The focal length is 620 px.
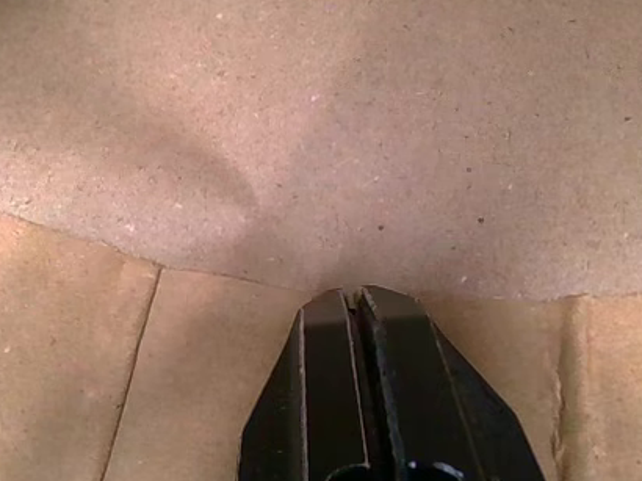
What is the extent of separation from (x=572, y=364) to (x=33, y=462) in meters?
0.083

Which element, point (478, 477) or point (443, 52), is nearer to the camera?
point (478, 477)

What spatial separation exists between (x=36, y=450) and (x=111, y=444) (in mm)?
11

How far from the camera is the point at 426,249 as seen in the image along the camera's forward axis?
0.111 meters

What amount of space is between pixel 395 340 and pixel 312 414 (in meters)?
0.014

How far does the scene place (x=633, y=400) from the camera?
96 millimetres

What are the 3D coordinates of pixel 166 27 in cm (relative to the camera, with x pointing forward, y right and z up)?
(11.8, -3.0, 4.1)

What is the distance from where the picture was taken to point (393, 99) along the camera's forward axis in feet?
0.386

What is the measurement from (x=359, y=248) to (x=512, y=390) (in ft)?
0.113

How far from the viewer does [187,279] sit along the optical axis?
0.101 metres

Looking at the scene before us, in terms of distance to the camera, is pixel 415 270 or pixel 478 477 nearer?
pixel 478 477

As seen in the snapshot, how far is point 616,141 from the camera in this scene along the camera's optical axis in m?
0.118

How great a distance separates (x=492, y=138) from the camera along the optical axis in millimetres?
117

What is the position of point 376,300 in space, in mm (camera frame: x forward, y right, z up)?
(84, 7, -8)

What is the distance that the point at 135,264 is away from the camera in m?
0.101

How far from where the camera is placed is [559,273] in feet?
0.360

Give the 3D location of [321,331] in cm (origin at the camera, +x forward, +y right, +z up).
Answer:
(7.8, 0.0, -1.2)

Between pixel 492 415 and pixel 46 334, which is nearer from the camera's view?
pixel 492 415

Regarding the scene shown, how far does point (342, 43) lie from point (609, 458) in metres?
0.084

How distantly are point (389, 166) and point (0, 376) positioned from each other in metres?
0.074

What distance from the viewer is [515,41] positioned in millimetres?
123
